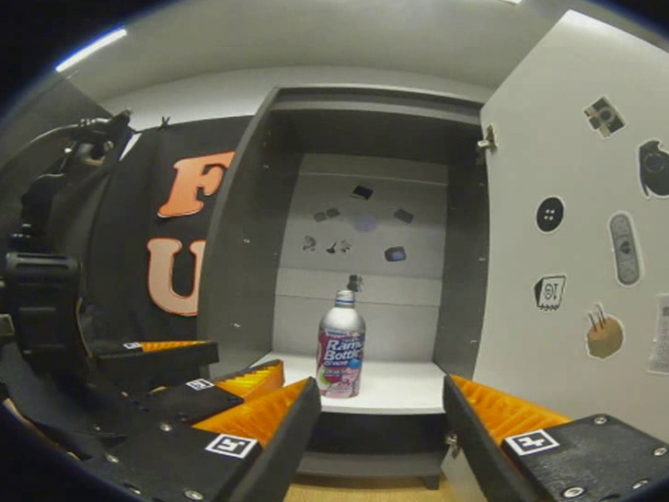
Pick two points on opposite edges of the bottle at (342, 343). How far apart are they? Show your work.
Real size: about 6.5 cm
Edges: (318, 341), (363, 346)
Apparent size = sqrt((363 - 318)^2 + (346 - 341)^2) = 45 px
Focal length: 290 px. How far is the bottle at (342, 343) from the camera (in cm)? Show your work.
Depth = focal length * real size / apparent size = 290 * 6.5 / 45 = 41.9 cm
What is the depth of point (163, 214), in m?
0.811
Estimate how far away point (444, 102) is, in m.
0.458
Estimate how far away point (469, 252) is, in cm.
50.3
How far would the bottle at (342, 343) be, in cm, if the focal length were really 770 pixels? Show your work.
Depth = focal length * real size / apparent size = 770 * 6.5 / 45 = 111.2 cm
